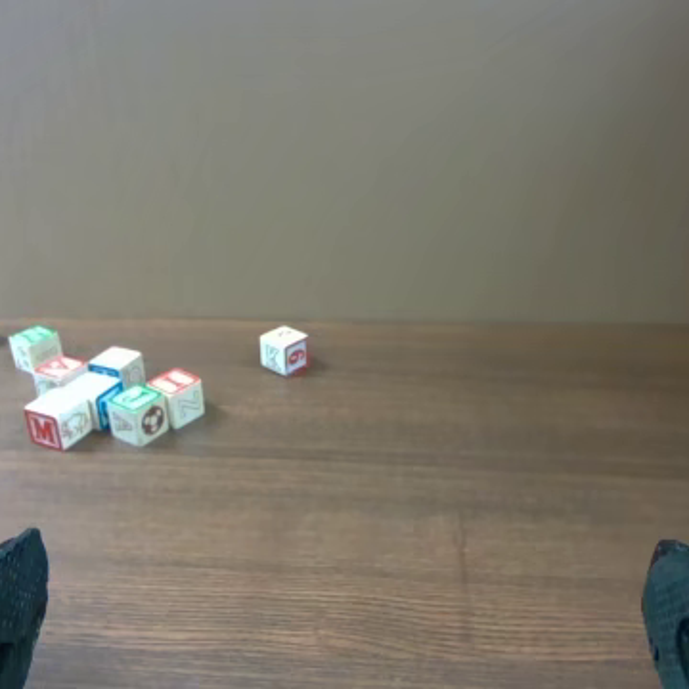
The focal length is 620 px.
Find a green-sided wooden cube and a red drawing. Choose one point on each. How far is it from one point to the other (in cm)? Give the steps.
Green-sided wooden cube: at (136, 404), depth ≈ 42.9 cm
Red drawing: at (43, 427), depth ≈ 42.8 cm
Offset across the image ≈ 6.7 cm
Depth offset = 42.9 - 42.8 = 0.1 cm
Distance = sqrt(offset across the image^2 + depth offset^2) = sqrt(6.7^2 + 0.1^2) = 6.7 cm
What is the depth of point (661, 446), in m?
0.439
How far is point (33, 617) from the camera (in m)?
0.091
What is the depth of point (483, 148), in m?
0.570
